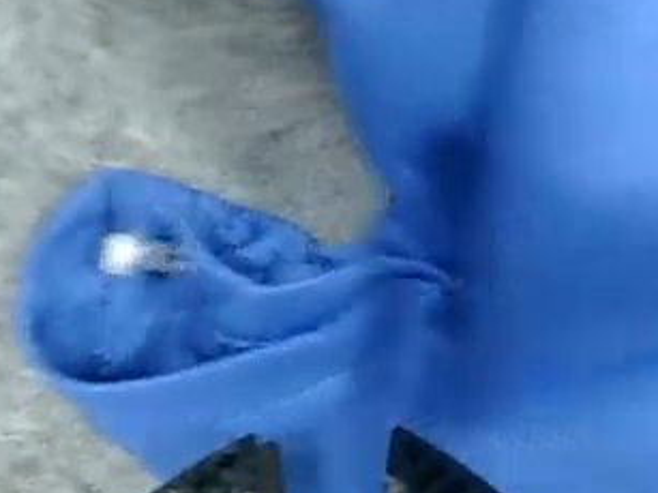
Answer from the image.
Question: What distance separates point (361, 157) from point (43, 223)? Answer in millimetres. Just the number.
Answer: 48

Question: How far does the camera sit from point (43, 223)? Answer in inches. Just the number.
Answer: 5.7

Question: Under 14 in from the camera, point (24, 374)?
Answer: Yes.

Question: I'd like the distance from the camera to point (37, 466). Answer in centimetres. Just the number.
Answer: 16.2

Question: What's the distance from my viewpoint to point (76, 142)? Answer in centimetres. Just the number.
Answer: 14.2

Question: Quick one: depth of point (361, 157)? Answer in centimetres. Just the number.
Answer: 14.5

